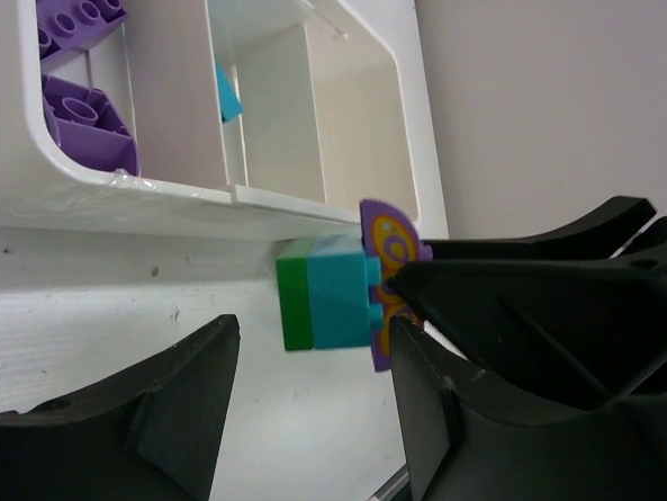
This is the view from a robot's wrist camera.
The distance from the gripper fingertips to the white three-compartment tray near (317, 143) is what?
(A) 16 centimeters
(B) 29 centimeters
A
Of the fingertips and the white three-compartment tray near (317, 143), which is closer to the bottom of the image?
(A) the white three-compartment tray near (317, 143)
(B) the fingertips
B
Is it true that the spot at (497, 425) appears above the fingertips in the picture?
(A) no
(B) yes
A
